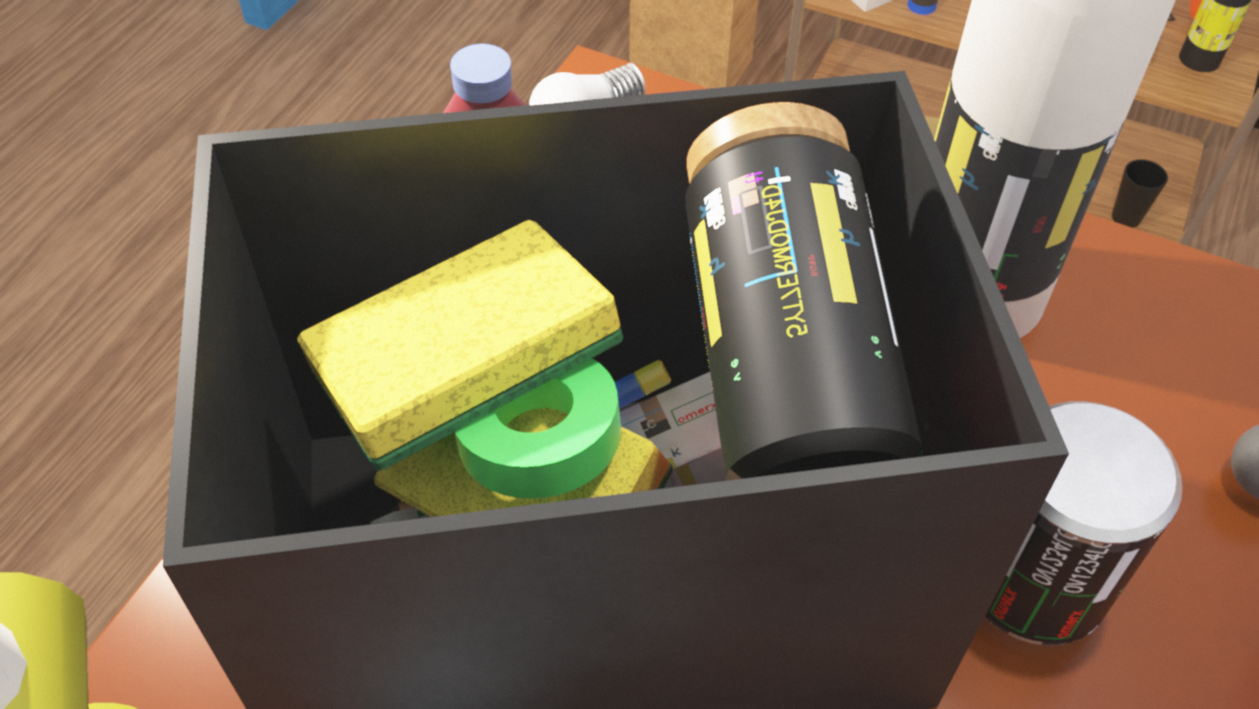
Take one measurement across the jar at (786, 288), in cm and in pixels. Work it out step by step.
Real span ≈ 7.0 cm
Opposite edges: (699, 301), (883, 274)
Span in pixels = √((883 - 699)² + (301 - 274)²) = 186 px
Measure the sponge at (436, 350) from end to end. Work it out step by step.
Real span ≈ 11.5 cm
Opposite edges: (333, 406), (586, 270)
Span in pixels = √((586 - 333)² + (406 - 270)²) = 287 px
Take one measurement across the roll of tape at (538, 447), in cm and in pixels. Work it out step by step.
Real span ≈ 6.3 cm
Opposite edges: (477, 480), (618, 405)
Span in pixels = √((618 - 477)² + (480 - 405)²) = 160 px
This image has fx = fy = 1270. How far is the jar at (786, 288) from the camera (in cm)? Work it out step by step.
Distance from the camera = focal length × real span / span in pixels = 1270 × 7.0 / 186 = 47.8 cm
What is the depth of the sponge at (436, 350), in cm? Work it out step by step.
Distance from the camera = focal length × real span / span in pixels = 1270 × 11.5 / 287 = 50.9 cm
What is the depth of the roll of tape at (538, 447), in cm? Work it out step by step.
Distance from the camera = focal length × real span / span in pixels = 1270 × 6.3 / 160 = 50.0 cm
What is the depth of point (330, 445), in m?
0.687
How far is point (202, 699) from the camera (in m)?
0.602
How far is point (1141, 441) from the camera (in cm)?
56.6
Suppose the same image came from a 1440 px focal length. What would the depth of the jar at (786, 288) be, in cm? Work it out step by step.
Distance from the camera = focal length × real span / span in pixels = 1440 × 7.0 / 186 = 54.2 cm
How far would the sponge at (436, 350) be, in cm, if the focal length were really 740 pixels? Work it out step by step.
Distance from the camera = focal length × real span / span in pixels = 740 × 11.5 / 287 = 29.7 cm
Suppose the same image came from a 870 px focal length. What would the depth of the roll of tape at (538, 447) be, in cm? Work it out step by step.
Distance from the camera = focal length × real span / span in pixels = 870 × 6.3 / 160 = 34.3 cm
